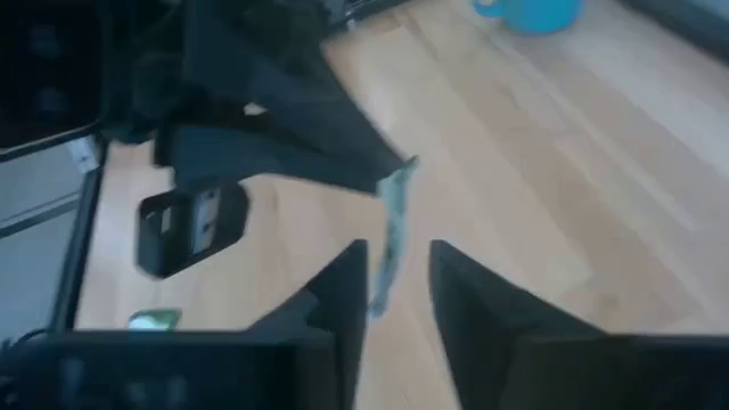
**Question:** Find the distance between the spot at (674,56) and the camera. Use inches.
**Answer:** approximately 15.5 in

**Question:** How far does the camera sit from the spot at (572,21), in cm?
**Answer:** approximately 45.5 cm

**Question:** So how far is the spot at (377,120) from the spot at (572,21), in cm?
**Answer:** approximately 27.4 cm

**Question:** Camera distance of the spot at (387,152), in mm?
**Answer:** approximately 130 mm

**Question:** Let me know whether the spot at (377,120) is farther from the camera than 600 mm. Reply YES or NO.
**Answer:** NO

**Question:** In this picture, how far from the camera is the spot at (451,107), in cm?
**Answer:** approximately 42.7 cm

